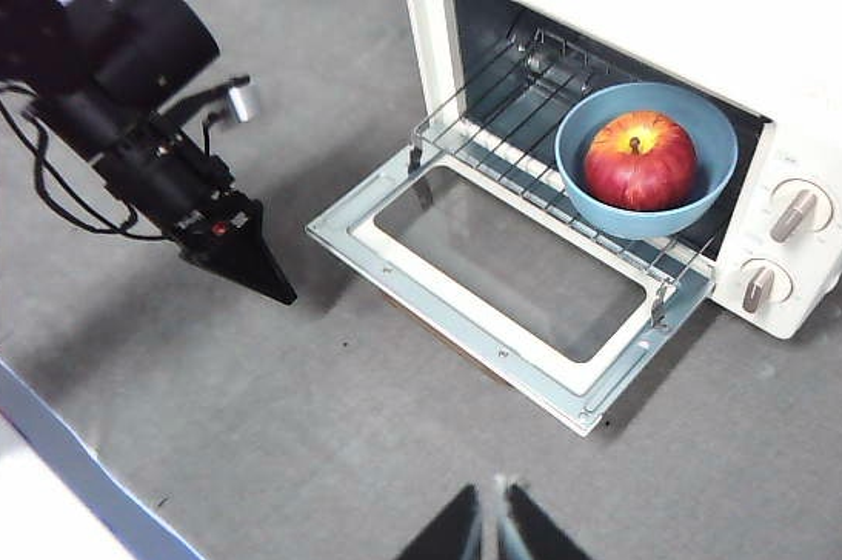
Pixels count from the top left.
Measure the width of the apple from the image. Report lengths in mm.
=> Approx. 73mm
